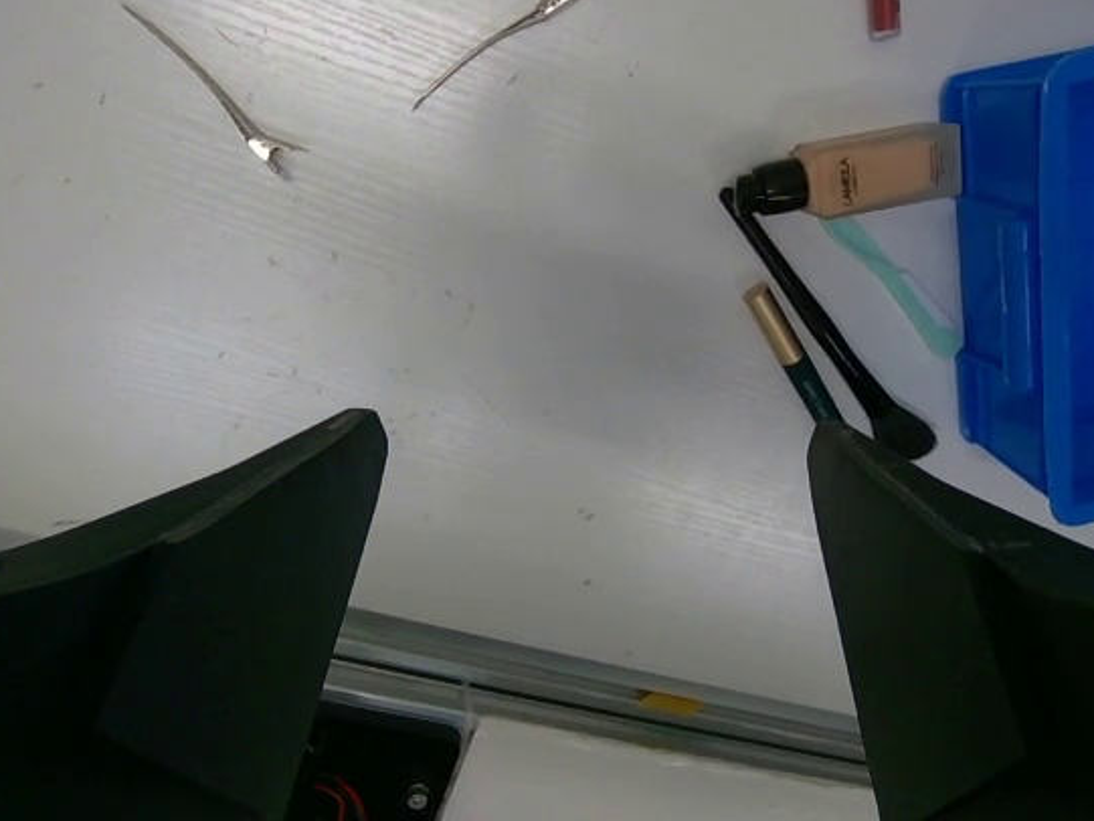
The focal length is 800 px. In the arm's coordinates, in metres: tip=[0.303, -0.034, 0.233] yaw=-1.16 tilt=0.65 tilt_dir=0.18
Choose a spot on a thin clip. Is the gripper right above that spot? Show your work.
Thin clip: pixel (553, 3)
Spot straight below the gripper: (530, 258)
Gap right in the picture ≈ 0.012 m
Gap up in the picture ≈ 0.108 m
Picture right, in the arm's axes = (cos(yaw), sin(yaw)) = (cos(-1.16), sin(-1.16)) = (0.399, -0.917)
Picture up, in the arm's axes = (-sin(yaw), cos(yaw)) = (0.917, 0.399)
Move = gap right × picture right + gap up × picture up = 0.012 × (0.399, -0.917) + 0.108 × (0.917, 0.399) = (0.104, 0.032) m
Goal = tip + move = (0.303, -0.034) + (0.104, 0.032) = (0.407, -0.002) m
Length of the move = √(0.104² + 0.032²) = 0.109 m
Lined up (within 0.02 m)? 0.109 ≥ 0.02, so no
